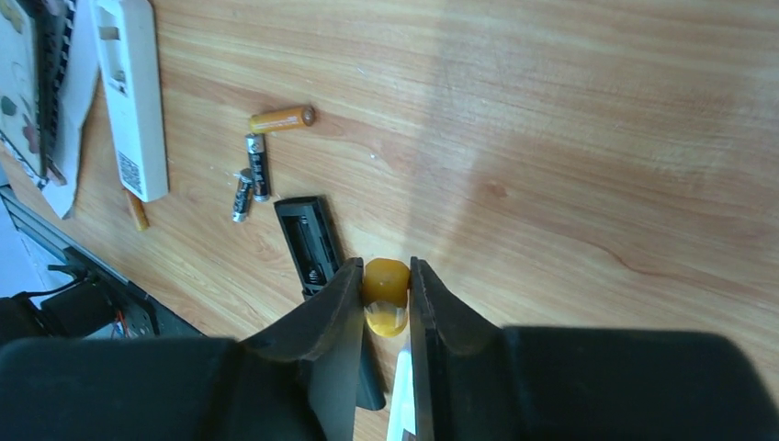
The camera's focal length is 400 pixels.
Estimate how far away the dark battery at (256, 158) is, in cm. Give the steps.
True span ~ 4.1 cm
Opposite edges: (254, 134), (262, 200)
Apparent span = sqrt((262 - 254)**2 + (200 - 134)**2) = 66 px
Depth = focal length * true span / apparent span = 400 * 4.1 / 66 = 24.8 cm
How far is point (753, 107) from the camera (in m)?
0.114
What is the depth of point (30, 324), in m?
0.422
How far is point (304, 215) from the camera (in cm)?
22.6
